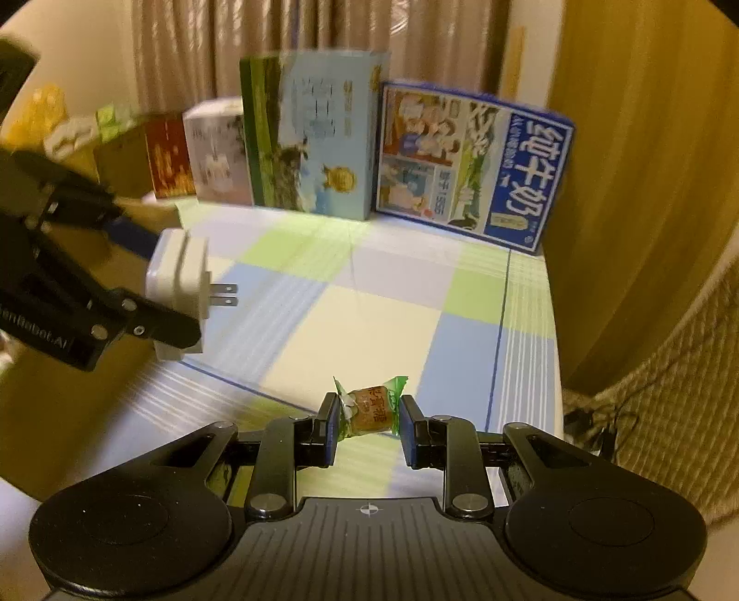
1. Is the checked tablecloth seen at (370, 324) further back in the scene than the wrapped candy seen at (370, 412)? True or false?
true
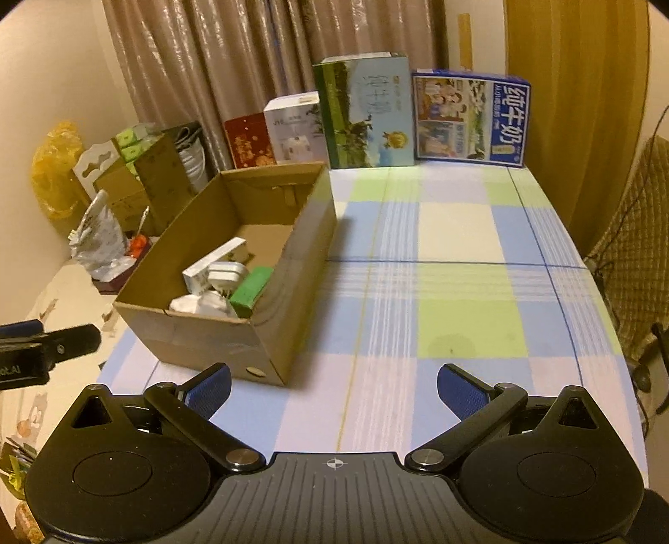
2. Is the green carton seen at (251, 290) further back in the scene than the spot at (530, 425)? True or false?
true
